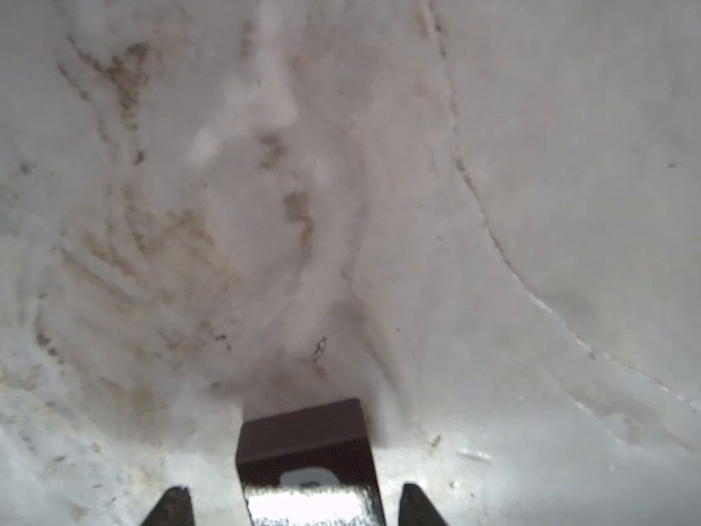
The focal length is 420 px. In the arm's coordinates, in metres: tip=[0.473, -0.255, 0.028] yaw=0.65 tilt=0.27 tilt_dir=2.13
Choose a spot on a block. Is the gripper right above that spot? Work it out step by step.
Block: at (302, 458)
Spot straight below the gripper: (298, 507)
Error right in the image ≈ 0.002 m
Error up in the image ≈ 0.014 m
Image right, in the arm's axes = (cos(yaw), sin(yaw)) = (cos(0.65), sin(0.65)) = (0.796, 0.605)
Image up, in the arm's axes = (-sin(yaw), cos(yaw)) = (-0.605, 0.796)
Move = error right × image right + error up × image up = 0.002 × (0.796, 0.605) + 0.014 × (-0.605, 0.796) = (-0.007, 0.012) m
New position = tip + move = (0.473, -0.255) + (-0.007, 0.012) = (0.466, -0.243) m
Length of the move = √((-0.007)² + 0.012²) = 0.014 m
Lined up (within 0.02 m)? 0.014 < 0.02, so yes
